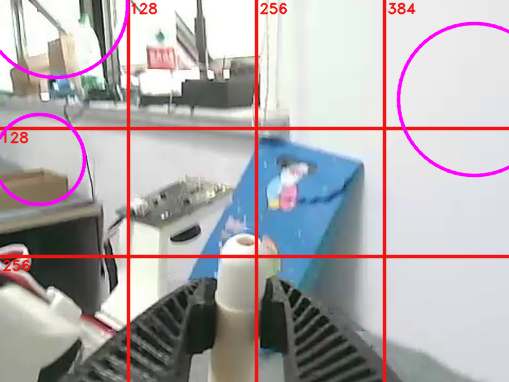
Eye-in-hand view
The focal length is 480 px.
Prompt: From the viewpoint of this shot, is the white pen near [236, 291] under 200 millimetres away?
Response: Yes

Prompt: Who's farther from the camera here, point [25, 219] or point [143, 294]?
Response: Point [25, 219]

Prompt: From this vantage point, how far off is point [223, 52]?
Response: 1165 millimetres

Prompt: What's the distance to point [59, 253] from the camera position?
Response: 1749 millimetres

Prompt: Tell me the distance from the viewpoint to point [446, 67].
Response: 536 millimetres

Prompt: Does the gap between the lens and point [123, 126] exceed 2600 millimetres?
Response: No

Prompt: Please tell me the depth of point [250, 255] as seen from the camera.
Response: 115 millimetres

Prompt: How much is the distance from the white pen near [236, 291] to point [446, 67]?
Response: 501 millimetres

